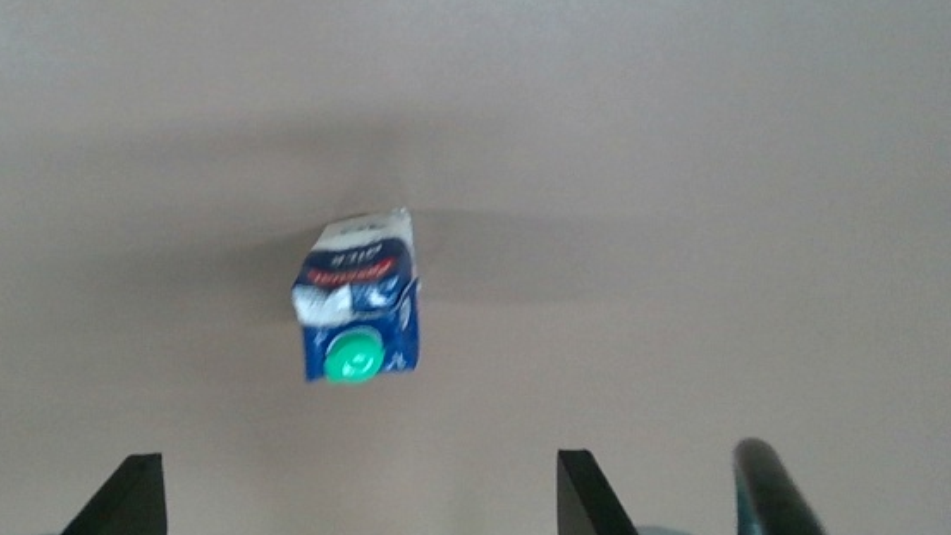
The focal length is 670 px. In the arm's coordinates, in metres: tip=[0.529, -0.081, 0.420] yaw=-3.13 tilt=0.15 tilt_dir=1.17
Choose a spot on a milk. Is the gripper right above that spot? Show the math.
Milk: pixel (356, 300)
Spot straight below the gripper: (417, 164)
Offset right in the image ~ -0.030 m
Offset up in the image ~ -0.048 m
Image right, in the arm's axes = (cos(yaw), sin(yaw)) = (cos(-3.13), sin(-3.13)) = (-1.000, -0.012)
Image up, in the arm's axes = (-sin(yaw), cos(yaw)) = (0.012, -1.000)
Move = offset right * image right + offset up * image up = -0.030 * (-1.000, -0.012) + (-0.048) * (0.012, -1.000) = (0.029, 0.048) m
New position = tip + move = (0.529, -0.081) + (0.029, 0.048) = (0.558, -0.033) m
Length of the move = sqrt(0.029**2 + 0.048**2) = 0.056 m
Lined up (within 0.02 m)? 0.056 >= 0.02, so no
